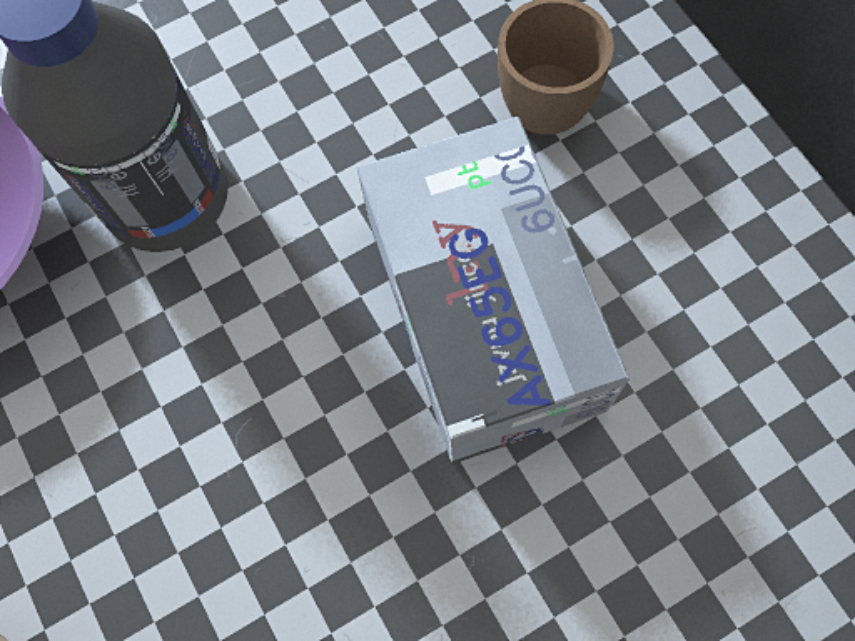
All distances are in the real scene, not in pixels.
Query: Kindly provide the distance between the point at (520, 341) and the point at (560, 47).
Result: 152 millimeters
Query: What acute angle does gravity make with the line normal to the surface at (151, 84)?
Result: 59 degrees
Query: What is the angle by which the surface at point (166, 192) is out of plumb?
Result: 0 degrees
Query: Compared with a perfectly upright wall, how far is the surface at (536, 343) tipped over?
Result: 90 degrees
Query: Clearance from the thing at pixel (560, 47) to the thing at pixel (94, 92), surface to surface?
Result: 122 millimeters
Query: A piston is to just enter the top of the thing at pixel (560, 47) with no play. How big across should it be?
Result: 40 millimeters
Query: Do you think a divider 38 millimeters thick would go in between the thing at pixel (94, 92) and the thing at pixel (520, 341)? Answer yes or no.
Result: yes
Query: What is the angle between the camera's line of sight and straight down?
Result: 19 degrees
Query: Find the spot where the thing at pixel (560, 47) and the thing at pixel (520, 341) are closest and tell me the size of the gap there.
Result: 19 millimeters
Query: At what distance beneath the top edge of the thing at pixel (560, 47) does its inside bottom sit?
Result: 37 millimeters
